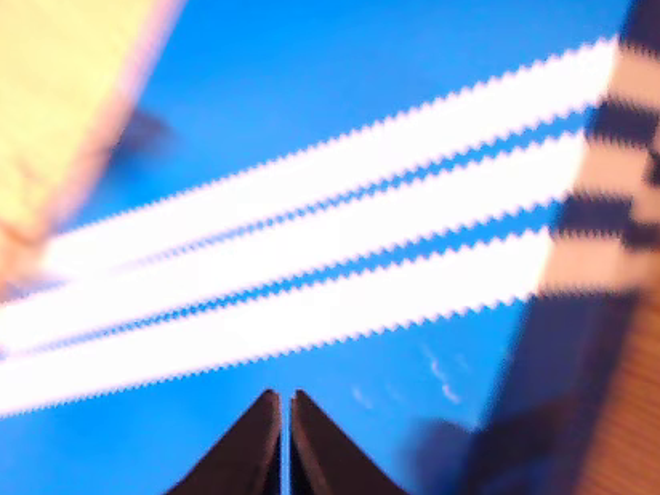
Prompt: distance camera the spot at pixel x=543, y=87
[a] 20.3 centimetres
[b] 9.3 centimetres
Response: a

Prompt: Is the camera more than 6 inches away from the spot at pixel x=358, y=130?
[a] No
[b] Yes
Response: b

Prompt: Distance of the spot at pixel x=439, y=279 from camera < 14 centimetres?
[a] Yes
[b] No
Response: b

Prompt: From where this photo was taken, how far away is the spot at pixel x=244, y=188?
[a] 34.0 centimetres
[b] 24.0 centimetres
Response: b

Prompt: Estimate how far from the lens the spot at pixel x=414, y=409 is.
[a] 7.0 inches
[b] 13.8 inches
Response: a

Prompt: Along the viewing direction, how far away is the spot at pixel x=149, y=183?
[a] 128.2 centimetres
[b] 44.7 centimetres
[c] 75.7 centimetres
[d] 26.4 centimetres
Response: d

